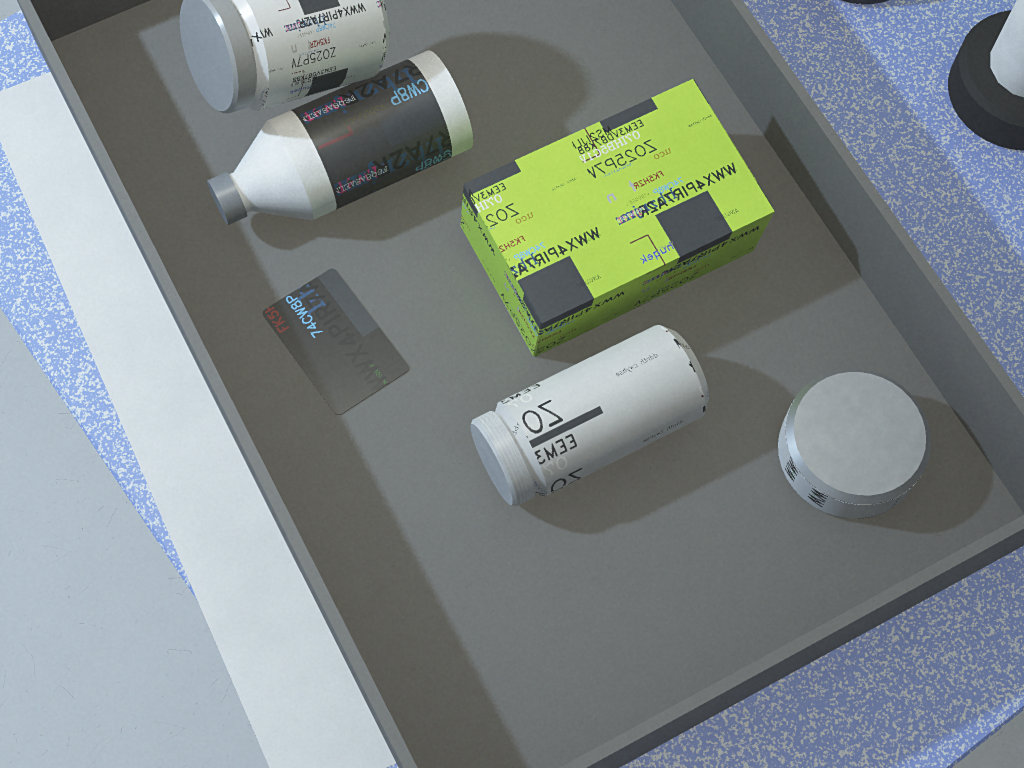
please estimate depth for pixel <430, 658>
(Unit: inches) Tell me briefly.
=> Approximately 35.8 inches.
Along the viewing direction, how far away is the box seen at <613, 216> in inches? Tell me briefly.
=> 37.3 inches or so.
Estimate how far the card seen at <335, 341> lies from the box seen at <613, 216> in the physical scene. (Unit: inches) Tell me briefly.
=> approx 7.4 inches
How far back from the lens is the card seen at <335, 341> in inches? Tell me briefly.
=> That's 38.8 inches.
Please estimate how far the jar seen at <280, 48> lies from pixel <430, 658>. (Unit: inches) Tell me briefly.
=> Best guess: 14.2 inches.
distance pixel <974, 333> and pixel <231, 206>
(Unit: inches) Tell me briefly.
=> Straight line: 17.6 inches.
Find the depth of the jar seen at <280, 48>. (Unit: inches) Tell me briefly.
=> 36.1 inches from the camera.
